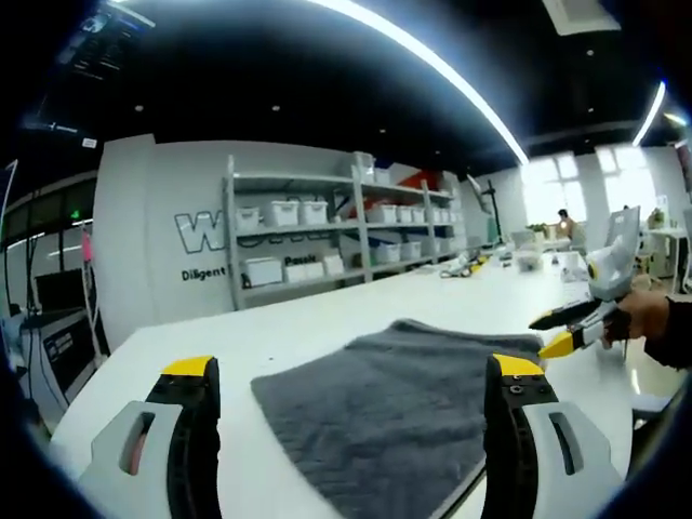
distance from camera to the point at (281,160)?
Approximately 2.91 m
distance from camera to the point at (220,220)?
Approximately 2.37 m
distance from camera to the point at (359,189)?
Approximately 2.84 m
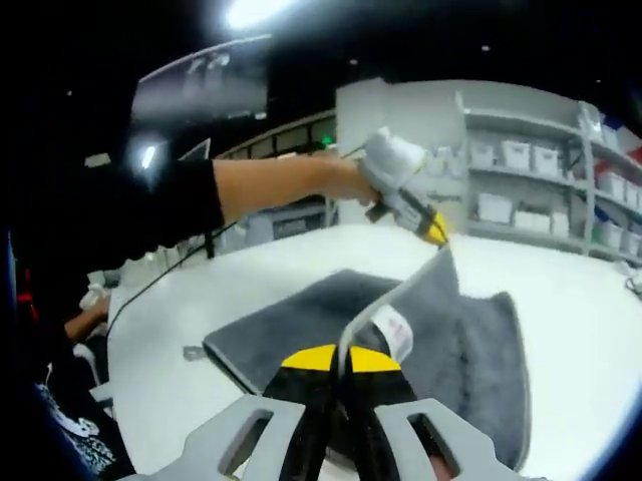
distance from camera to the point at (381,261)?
Approximately 0.57 m
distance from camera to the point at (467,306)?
Approximately 0.28 m
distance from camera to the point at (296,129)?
Approximately 3.81 m
